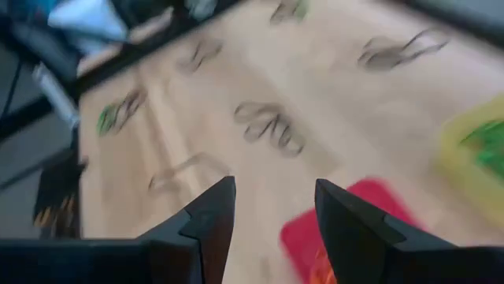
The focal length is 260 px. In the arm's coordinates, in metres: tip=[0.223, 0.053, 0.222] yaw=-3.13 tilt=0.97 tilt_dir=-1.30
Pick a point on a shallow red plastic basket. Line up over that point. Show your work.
Shallow red plastic basket: at (300, 233)
Going straight down, the gripper lands at: (333, 261)
Gap right in the image ≈ -0.028 m
Gap up in the image ≈ 0.024 m
Image right, in the arm's axes = (cos(yaw), sin(yaw)) = (cos(-3.13), sin(-3.13)) = (-1.000, -0.012)
Image up, in the arm's axes = (-sin(yaw), cos(yaw)) = (0.012, -1.000)
Move = gap right × image right + gap up × image up = -0.028 × (-1.000, -0.012) + 0.024 × (0.012, -1.000) = (0.028, -0.024) m
Goal = tip + move = (0.223, 0.053) + (0.028, -0.024) = (0.251, 0.029) m
Distance to move = √(0.028² + (-0.024)²) = 0.037 m
Lined up before the move (within 0.02 m)? 0.037 ≥ 0.02, so no
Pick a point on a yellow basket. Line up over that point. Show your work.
Yellow basket: at (480, 184)
Going straight down, the gripper lands at: (333, 261)
Gap right in the image ≈ 0.178 m
Gap up in the image ≈ 0.076 m
Image right, in the arm's axes = (cos(yaw), sin(yaw)) = (cos(-3.13), sin(-3.13)) = (-1.000, -0.012)
Image up, in the arm's axes = (-sin(yaw), cos(yaw)) = (0.012, -1.000)
Move = gap right × image right + gap up × image up = 0.178 × (-1.000, -0.012) + 0.076 × (0.012, -1.000) = (-0.177, -0.078) m
Goal = tip + move = (0.223, 0.053) + (-0.177, -0.078) = (0.046, -0.025) m
Distance to move = √((-0.177)² + (-0.078)²) = 0.193 m
Lined up before the move (within 0.02 m)? 0.193 ≥ 0.02, so no
